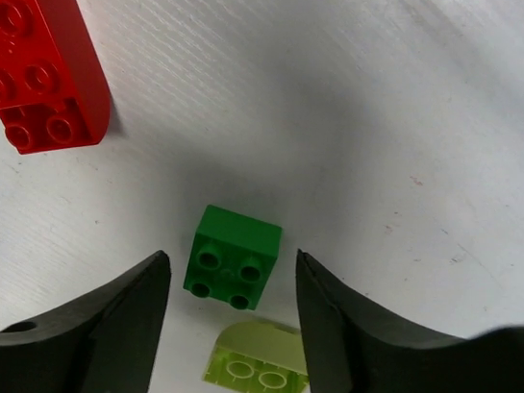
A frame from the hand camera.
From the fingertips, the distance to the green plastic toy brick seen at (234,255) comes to 1.1 centimeters.
